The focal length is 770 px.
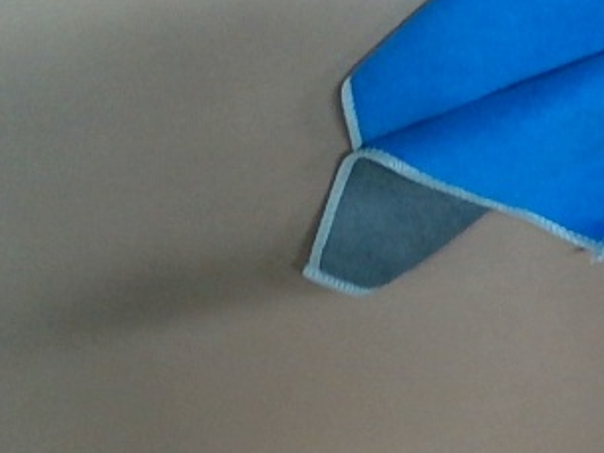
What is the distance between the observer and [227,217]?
40.7 cm

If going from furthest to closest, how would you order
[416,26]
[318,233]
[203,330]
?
[203,330]
[318,233]
[416,26]

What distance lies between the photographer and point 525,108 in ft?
1.21

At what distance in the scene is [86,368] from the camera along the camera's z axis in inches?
17.34

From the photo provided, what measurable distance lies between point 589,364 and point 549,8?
20.2cm

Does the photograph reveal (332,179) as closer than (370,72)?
No

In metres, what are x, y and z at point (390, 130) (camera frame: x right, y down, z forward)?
(0.044, -0.047, 0.380)

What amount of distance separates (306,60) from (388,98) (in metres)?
0.04

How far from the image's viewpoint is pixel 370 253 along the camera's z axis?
40.0cm

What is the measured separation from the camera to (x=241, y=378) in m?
0.44

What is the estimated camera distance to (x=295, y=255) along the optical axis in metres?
0.41

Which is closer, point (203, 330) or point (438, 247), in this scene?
point (438, 247)

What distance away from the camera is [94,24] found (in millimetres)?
377

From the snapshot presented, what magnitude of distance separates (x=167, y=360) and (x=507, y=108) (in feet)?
0.75

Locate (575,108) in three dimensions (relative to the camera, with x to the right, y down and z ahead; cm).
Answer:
(13.3, -5.8, 36.5)

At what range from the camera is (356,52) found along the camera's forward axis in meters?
0.38

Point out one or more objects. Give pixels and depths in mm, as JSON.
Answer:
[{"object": "cloth", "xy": [589, 72], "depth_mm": 362}]

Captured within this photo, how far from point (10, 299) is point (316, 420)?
7.07 inches
